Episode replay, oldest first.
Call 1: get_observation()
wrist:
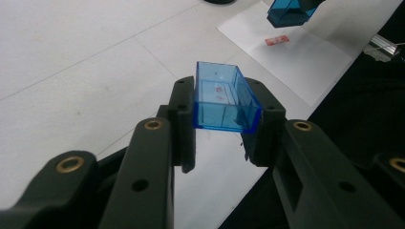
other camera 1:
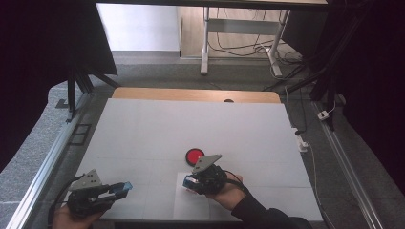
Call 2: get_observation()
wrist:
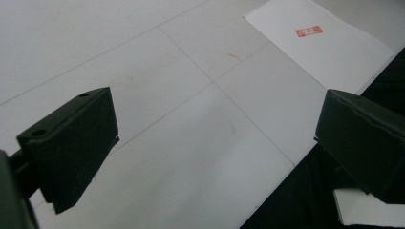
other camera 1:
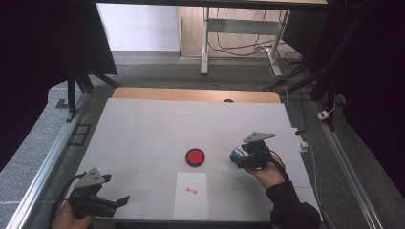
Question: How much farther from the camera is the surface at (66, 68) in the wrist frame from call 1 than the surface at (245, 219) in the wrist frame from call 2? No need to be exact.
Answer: 4cm.

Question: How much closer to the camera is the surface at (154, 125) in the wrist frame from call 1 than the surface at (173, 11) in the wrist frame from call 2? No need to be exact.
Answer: 16cm.

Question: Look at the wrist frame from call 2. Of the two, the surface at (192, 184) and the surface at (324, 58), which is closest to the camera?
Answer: The surface at (192, 184).

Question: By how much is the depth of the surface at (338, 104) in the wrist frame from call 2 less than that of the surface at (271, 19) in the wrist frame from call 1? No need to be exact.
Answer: 15cm.

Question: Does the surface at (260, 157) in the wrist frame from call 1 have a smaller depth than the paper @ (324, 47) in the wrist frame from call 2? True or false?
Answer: True.

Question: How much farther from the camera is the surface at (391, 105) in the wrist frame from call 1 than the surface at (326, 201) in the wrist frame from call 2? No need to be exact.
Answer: 6cm.

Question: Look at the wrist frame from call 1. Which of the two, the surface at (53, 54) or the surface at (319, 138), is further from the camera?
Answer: The surface at (53, 54).

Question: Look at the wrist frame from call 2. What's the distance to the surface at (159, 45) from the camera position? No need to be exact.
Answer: 22cm.

